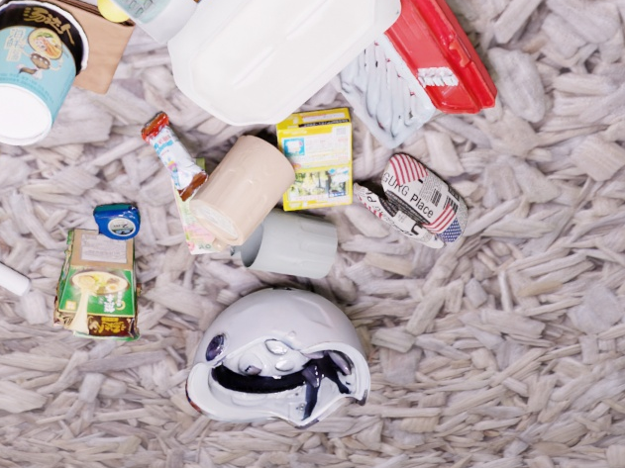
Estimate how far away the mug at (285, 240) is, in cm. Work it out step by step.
Edge pixels: (234, 247), (334, 262)
Actual span ≈ 13.2 cm
Span in pixels = √((334 - 234)² + (262 - 247)²) = 101 px
Focal length ≈ 910 px
Depth = focal length · actual span / span in pixels = 910 · 13.2 / 101 = 118.9 cm
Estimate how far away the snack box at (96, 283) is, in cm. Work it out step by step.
Edge pixels: (94, 229), (94, 337)
Actual span ≈ 14.0 cm
Span in pixels = 337 - 229 = 108 px
Depth = focal length · actual span / span in pixels = 910 · 14.0 / 108 = 118.0 cm
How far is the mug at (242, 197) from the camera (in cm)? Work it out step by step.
Edge pixels: (275, 146), (207, 229)
Actual span ≈ 12.7 cm
Span in pixels = √((275 - 207)² + (229 - 146)²) = 107 px
Depth = focal length · actual span / span in pixels = 910 · 12.7 / 107 = 108.0 cm
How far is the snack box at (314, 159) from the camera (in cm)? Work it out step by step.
Edge pixels: (314, 110), (314, 208)
Actual span ≈ 11.9 cm
Span in pixels = 208 - 110 = 98 px
Depth = focal length · actual span / span in pixels = 910 · 11.9 / 98 = 110.5 cm
